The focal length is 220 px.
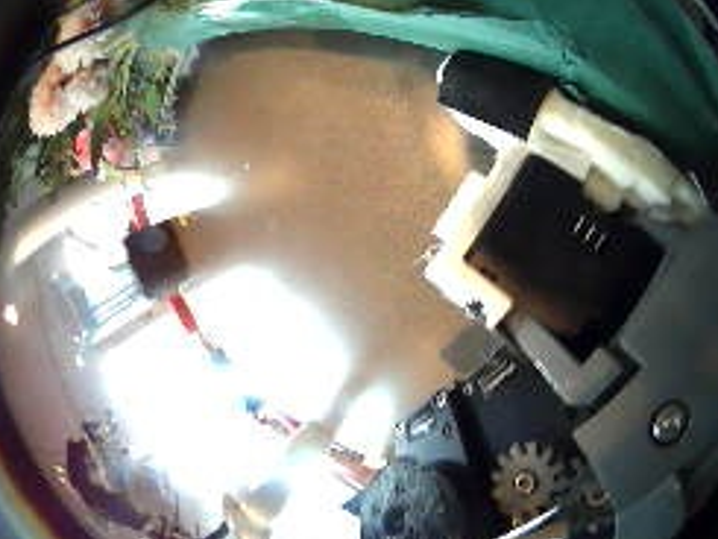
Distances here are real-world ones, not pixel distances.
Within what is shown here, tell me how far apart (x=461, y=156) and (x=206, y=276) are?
32.0 cm

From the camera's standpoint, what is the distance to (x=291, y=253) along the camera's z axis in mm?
127

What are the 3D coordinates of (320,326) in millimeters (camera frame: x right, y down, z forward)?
(-26, 38, 147)

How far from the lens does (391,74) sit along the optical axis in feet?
0.179

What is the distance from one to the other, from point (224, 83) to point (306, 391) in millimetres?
298

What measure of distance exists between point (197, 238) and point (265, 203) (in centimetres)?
17.1

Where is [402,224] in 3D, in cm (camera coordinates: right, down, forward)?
(1.6, -1.7, 7.9)

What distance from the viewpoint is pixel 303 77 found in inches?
2.78

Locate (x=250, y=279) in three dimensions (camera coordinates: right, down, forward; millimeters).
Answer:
(-92, 10, 179)

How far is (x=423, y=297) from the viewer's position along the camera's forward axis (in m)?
0.089

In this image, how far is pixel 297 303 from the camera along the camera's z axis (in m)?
0.149

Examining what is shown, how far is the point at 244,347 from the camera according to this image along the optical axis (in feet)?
1.047

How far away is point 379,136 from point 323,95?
0.031 m

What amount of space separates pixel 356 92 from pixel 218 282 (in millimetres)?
257

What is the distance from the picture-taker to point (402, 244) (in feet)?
0.273

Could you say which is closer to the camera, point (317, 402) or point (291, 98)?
point (291, 98)

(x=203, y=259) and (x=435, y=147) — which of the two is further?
(x=203, y=259)

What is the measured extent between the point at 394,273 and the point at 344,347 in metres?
0.075

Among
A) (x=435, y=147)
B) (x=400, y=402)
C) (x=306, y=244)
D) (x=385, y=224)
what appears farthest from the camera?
(x=400, y=402)

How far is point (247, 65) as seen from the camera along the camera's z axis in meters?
0.082

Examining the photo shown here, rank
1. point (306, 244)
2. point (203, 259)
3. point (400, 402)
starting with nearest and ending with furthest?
point (306, 244) → point (400, 402) → point (203, 259)

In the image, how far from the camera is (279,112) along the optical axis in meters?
0.085

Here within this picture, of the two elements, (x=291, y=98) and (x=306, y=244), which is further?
(x=306, y=244)
